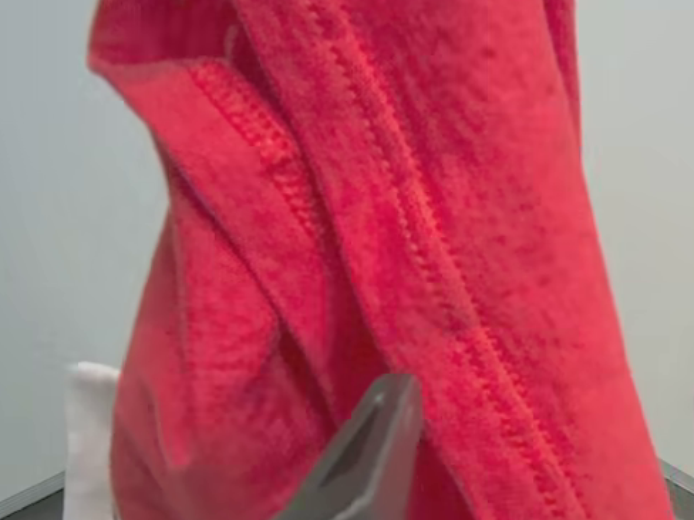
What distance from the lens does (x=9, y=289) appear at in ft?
1.957

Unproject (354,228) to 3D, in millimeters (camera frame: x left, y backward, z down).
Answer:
(-2, -123, -5)

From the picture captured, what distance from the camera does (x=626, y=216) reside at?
0.645 meters

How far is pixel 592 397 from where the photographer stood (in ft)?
0.385

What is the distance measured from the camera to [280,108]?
13.0cm

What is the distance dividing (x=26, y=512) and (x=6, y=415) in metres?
0.176

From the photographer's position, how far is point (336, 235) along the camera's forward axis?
12.4cm

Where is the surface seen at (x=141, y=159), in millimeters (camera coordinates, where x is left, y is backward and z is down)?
(158, -629, -78)

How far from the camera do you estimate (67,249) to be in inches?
24.17

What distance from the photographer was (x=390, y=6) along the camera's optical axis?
121mm

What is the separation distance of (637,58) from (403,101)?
55.4 cm

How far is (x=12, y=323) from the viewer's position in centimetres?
60.8

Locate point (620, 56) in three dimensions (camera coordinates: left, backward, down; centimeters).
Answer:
(-24.2, -60.7, -18.5)

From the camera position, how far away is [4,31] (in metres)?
0.531

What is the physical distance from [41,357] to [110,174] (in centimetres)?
16.0

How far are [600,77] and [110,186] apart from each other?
423 millimetres
